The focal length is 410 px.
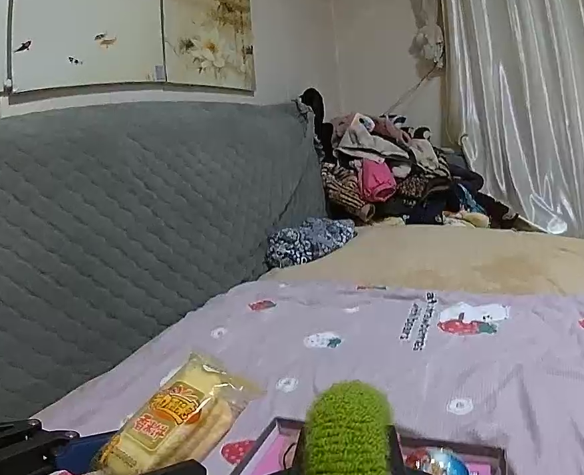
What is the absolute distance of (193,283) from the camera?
1.12 meters

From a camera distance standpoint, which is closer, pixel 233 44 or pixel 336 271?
pixel 336 271

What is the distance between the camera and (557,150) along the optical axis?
6.765 ft

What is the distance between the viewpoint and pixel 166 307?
40.16 inches

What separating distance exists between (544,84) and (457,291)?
74.66 inches

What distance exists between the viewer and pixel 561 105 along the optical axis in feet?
6.56

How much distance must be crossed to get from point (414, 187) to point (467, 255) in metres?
0.74

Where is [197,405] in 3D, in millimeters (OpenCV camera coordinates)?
(-49, 81, 189)

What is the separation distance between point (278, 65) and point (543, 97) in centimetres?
153.6

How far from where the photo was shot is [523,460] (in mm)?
373

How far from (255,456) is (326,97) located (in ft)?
8.06

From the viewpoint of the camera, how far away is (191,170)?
47.16 inches

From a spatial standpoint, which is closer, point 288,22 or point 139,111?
point 139,111

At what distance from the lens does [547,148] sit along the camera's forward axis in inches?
82.11

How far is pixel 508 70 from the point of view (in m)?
2.12

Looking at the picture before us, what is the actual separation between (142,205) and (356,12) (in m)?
2.38

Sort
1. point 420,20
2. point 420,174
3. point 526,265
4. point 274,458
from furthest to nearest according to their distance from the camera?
point 420,20 → point 420,174 → point 526,265 → point 274,458

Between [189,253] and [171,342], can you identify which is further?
[189,253]

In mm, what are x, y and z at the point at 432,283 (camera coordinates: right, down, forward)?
(361, 113, 1006)

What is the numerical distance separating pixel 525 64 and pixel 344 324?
7.176ft

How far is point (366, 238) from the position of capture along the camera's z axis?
5.148ft

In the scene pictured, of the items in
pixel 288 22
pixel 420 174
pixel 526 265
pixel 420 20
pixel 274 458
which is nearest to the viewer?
pixel 274 458

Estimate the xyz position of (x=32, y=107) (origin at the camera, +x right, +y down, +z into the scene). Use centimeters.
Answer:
(-72.0, -40.3, 93.6)
